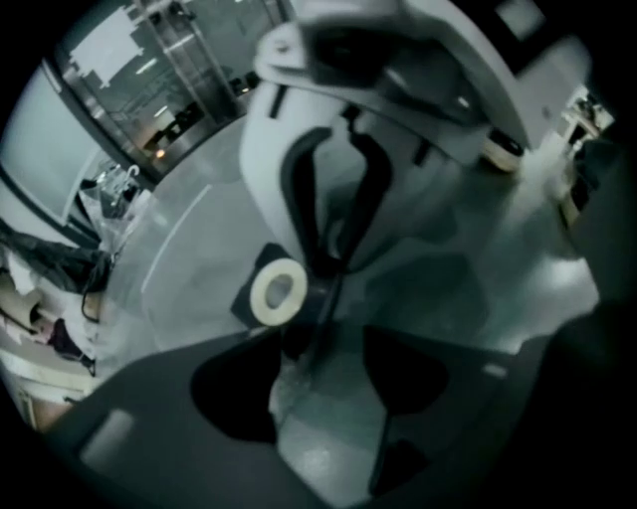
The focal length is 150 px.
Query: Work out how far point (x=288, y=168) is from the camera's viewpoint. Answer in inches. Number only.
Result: 3.4
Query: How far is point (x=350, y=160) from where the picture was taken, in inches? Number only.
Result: 9.3
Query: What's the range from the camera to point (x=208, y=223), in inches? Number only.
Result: 9.3
